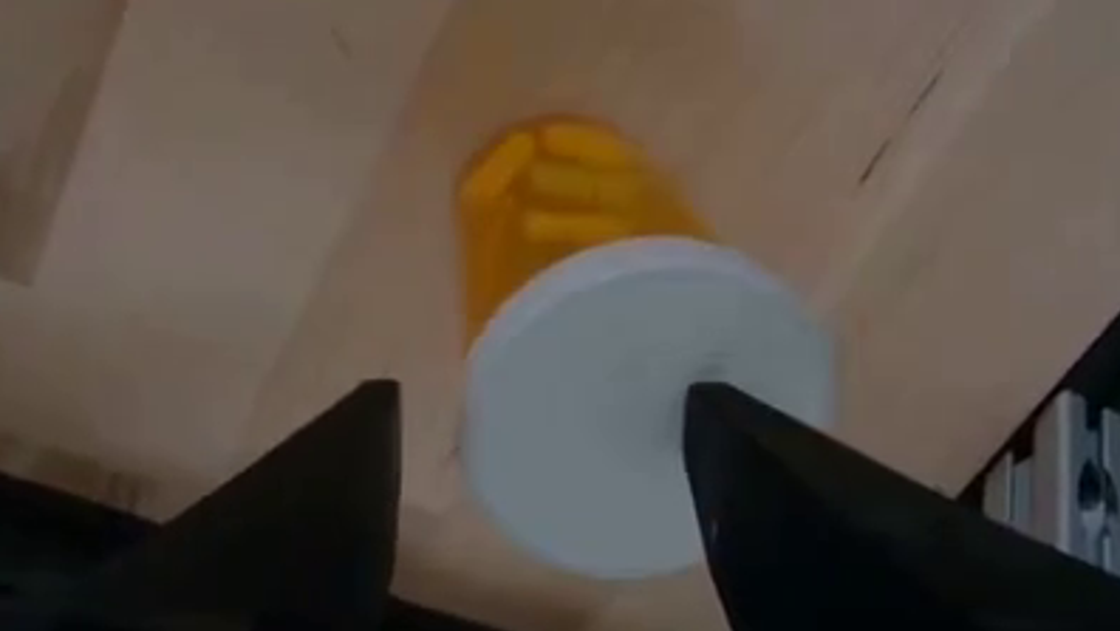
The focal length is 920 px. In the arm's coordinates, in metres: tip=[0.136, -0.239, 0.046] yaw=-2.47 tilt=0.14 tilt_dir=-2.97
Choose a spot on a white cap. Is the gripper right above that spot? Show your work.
White cap: pixel (657, 315)
Where the gripper would land: (557, 425)
Error right in the picture ≈ 0.009 m
Error up in the picture ≈ 0.017 m
Picture right, in the arm's axes = (cos(yaw), sin(yaw)) = (cos(-2.47), sin(-2.47)) = (-0.783, -0.622)
Picture up, in the arm's axes = (-sin(yaw), cos(yaw)) = (0.622, -0.783)
Move = error right × picture right + error up × picture up = 0.009 × (-0.783, -0.622) + 0.017 × (0.622, -0.783) = (0.004, -0.019) m
Goal = tip + move = (0.136, -0.239) + (0.004, -0.019) = (0.140, -0.258) m
Distance to move = √(0.004² + (-0.019)²) = 0.019 m
Lined up (within 0.02 m)? 0.019 < 0.02, so yes
